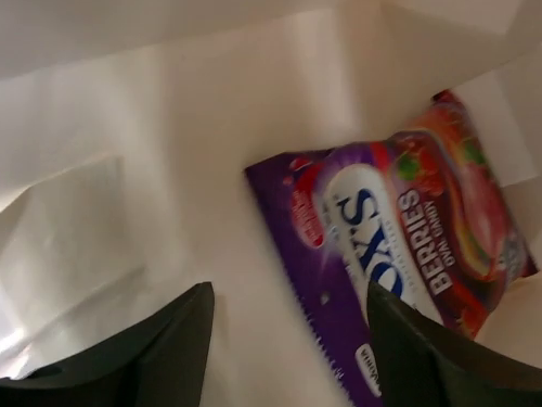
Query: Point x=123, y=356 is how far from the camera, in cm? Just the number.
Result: 8.1
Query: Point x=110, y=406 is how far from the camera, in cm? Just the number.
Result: 6.3
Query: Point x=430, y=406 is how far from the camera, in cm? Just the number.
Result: 7.3
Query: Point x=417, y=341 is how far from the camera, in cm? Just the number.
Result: 8.8
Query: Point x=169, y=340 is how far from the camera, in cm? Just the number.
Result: 9.4
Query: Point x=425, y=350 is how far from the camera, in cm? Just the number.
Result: 8.2
